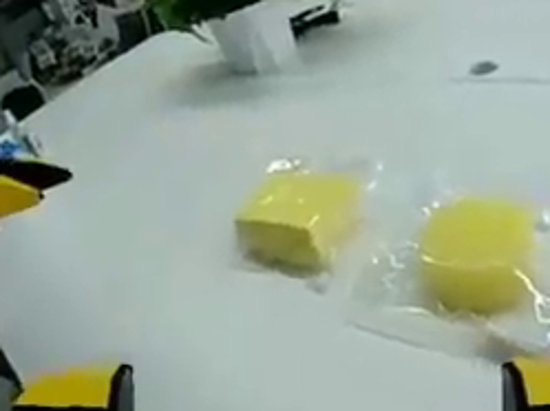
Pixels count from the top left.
Prompt: The round yellow block near x=478, y=255 stays put; if you carried the square yellow block near x=297, y=215 there, would you move it right or left across the image?
(A) right
(B) left
Response: A

Prompt: I'm curious, is the square yellow block near x=297, y=215 wider than 7.5 inches?
(A) Yes
(B) No
Response: B

